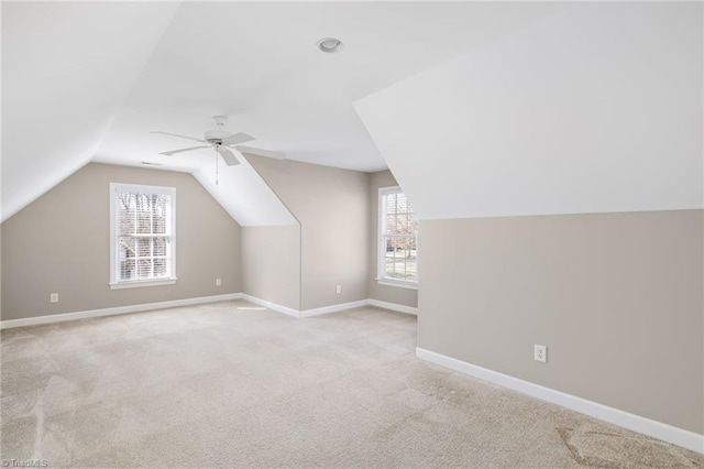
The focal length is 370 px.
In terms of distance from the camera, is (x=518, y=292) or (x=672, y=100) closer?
(x=672, y=100)

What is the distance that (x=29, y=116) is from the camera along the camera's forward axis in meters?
1.90

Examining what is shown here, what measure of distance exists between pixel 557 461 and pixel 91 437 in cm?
278

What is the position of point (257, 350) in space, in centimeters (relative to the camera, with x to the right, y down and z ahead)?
(-101, 125, 396)

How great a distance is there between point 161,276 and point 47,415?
3.82m

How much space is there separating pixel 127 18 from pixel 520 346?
3.23 meters

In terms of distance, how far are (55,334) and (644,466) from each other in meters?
5.79

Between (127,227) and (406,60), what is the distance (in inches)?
210

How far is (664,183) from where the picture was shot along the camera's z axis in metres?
2.18

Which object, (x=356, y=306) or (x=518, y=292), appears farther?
(x=356, y=306)

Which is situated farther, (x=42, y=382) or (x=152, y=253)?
(x=152, y=253)

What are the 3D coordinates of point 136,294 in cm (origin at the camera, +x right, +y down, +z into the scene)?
(-340, 95, 582)

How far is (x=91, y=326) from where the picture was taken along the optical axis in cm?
489

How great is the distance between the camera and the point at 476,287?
3246mm

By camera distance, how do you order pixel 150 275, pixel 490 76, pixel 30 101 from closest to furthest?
pixel 30 101
pixel 490 76
pixel 150 275

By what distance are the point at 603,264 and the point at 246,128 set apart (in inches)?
130

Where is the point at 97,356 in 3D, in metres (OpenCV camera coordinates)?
(-2.59, 1.24, 3.74)

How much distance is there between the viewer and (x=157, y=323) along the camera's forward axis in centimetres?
510

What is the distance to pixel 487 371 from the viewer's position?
3141mm

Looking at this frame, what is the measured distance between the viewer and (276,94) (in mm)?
2834

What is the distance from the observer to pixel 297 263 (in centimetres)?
546

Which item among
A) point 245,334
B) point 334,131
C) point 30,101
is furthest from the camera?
point 245,334

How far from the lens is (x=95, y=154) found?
15.8 ft
